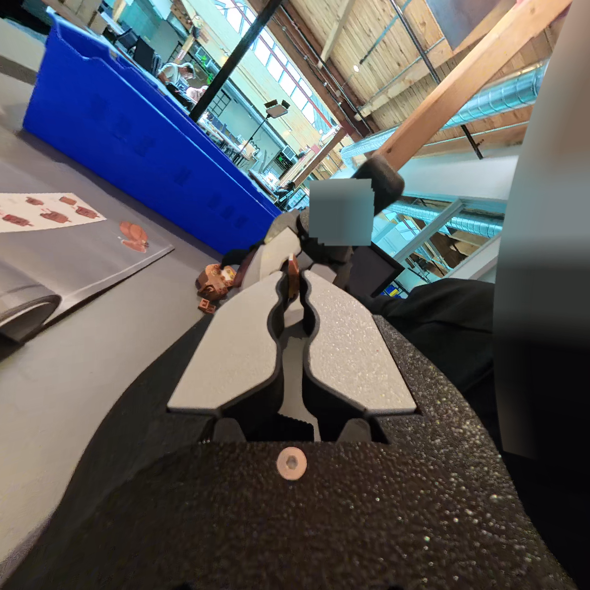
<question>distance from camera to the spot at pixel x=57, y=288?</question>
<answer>The spot at pixel x=57, y=288 sits about 14.7 cm away.</answer>
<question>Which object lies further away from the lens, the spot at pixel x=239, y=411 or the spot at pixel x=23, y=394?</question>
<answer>That's the spot at pixel x=23, y=394.</answer>
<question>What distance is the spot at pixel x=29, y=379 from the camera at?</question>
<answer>Somewhere near 11.4 cm.</answer>
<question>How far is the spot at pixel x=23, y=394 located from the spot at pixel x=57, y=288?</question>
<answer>Around 6.5 cm, point to point.</answer>
